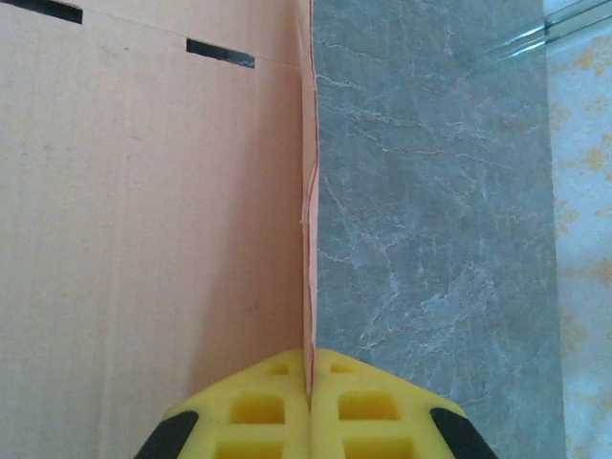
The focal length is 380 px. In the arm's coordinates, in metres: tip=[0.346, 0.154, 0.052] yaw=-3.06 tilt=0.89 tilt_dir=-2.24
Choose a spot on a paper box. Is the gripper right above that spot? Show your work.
Paper box: pixel (143, 220)
Spot straight below the gripper: (234, 346)
Offset right in the picture ≈ -0.032 m
Offset up in the picture ≈ 0.039 m
Picture right, in the arm's axes = (cos(yaw), sin(yaw)) = (cos(-3.06), sin(-3.06)) = (-0.997, -0.082)
Picture up, in the arm's axes = (-sin(yaw), cos(yaw)) = (0.082, -0.997)
Move = offset right * picture right + offset up * picture up = -0.032 * (-0.997, -0.082) + 0.039 * (0.082, -0.997) = (0.035, -0.036) m
New position = tip + move = (0.346, 0.154) + (0.035, -0.036) = (0.381, 0.118) m
Distance to move = sqrt(0.035^2 + (-0.036)^2) = 0.050 m
Lined up (within 0.02 m)? 0.050 >= 0.02, so no
